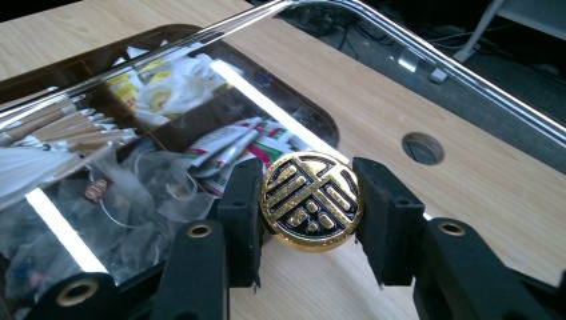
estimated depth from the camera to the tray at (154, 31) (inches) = 12.9
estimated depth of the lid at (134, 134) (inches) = 9.6
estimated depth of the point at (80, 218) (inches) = 7.8
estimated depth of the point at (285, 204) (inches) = 3.5
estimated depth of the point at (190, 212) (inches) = 8.1
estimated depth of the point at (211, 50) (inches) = 13.0
